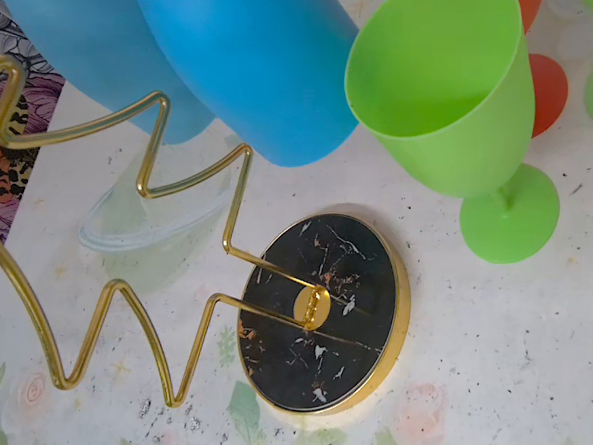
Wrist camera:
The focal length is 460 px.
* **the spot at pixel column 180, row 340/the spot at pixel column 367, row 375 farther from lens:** spot at pixel column 180, row 340
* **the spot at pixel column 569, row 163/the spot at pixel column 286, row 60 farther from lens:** spot at pixel column 569, row 163
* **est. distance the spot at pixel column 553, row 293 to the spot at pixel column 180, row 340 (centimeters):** 35.3
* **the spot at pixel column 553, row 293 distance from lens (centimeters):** 27.5
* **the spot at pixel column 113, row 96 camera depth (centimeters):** 29.1
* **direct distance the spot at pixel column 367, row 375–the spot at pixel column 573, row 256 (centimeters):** 16.6
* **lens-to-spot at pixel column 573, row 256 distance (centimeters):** 27.5
